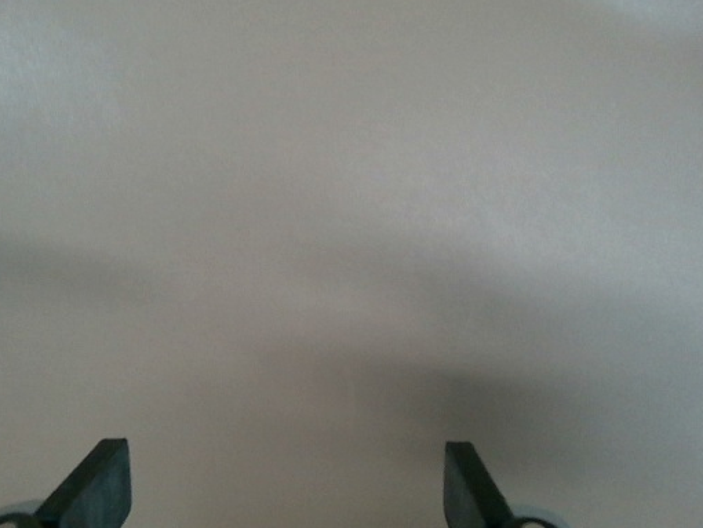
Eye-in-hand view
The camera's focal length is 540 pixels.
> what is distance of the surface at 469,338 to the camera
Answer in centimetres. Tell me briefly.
42 cm or so.
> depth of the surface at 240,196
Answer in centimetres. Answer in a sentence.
It's about 37 cm away.
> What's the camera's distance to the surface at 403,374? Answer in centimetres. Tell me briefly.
Looks like 42 cm.
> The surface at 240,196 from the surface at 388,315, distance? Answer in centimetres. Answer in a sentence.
My estimate is 14 cm.
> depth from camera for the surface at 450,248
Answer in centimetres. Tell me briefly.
41 cm.
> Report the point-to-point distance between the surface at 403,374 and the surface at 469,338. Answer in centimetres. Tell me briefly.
About 6 cm.
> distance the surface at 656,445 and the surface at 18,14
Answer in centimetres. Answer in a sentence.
I'd say 59 cm.
